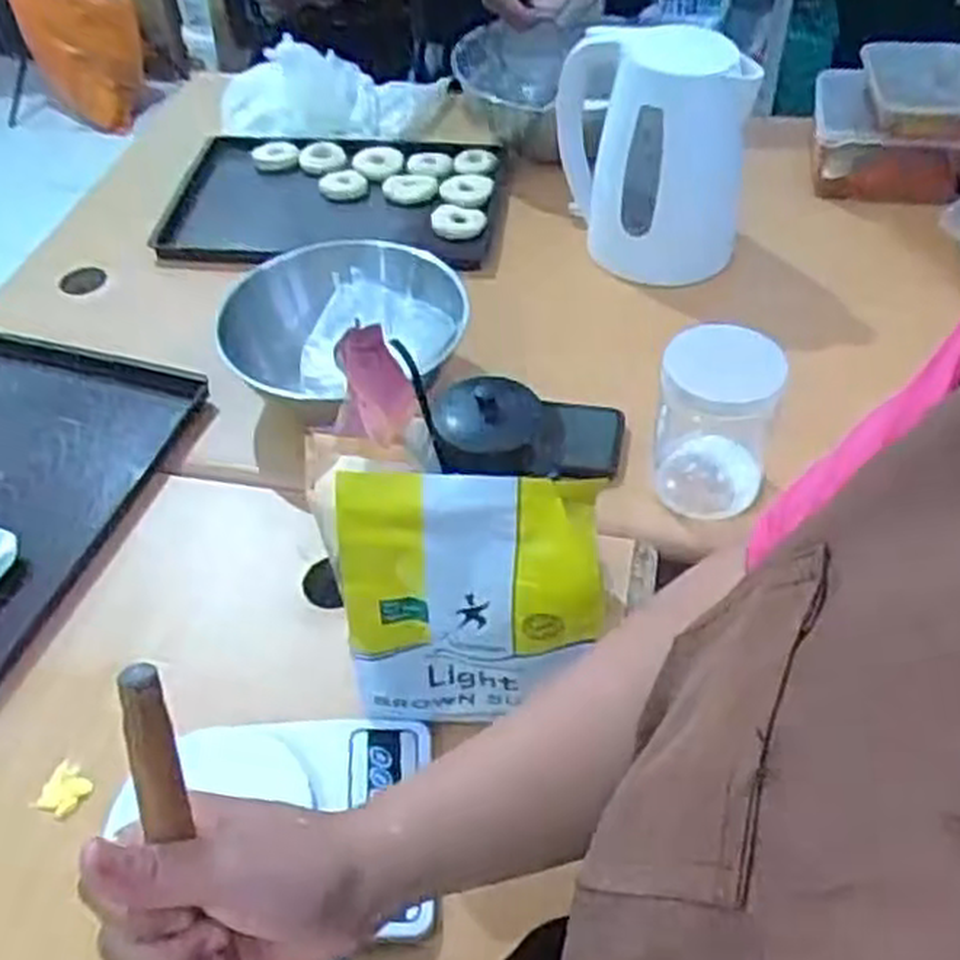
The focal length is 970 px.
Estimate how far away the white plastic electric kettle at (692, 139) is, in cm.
100.5
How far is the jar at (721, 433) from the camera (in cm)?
76.5
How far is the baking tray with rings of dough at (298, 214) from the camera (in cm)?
111.8
